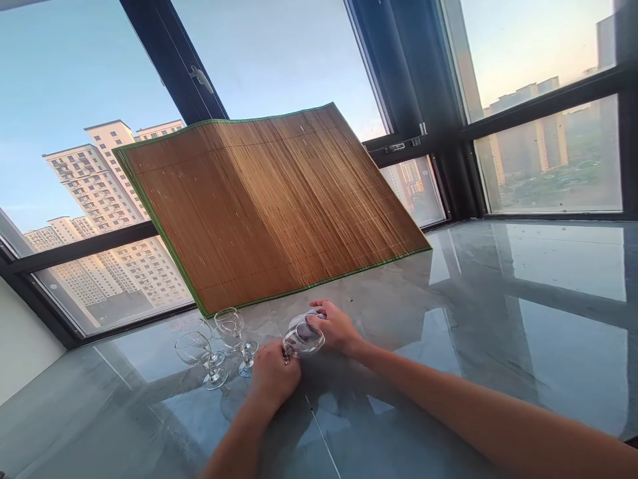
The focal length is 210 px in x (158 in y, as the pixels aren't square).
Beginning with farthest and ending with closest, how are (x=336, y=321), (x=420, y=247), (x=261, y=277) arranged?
1. (x=420, y=247)
2. (x=261, y=277)
3. (x=336, y=321)

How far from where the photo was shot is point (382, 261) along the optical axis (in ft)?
2.675

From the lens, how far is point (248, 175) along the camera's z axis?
2.152ft

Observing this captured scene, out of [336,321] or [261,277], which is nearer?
[336,321]

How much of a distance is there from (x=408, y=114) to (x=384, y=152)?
0.698 ft

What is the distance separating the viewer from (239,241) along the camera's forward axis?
65.2cm

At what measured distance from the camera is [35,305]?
512 millimetres

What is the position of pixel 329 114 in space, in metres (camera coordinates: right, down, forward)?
(0.031, -0.633, 0.832)

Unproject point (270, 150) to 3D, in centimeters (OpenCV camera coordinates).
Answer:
(-17.5, -41.9, 71.9)

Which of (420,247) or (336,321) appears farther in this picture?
(420,247)

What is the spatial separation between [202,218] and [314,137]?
1.878 feet

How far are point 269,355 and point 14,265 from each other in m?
1.020

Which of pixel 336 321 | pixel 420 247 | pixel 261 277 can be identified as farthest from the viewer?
pixel 420 247

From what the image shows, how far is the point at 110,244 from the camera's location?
0.578 m

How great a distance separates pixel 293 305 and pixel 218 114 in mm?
877

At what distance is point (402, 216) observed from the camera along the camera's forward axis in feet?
2.855

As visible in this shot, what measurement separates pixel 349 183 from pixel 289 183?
22.3cm

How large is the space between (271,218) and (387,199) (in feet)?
1.468

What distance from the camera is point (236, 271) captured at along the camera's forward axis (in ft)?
2.145

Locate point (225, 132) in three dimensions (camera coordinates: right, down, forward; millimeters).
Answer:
(-312, -480, 638)

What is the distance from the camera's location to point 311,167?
2.516 feet

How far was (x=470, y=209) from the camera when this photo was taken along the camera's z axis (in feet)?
3.676
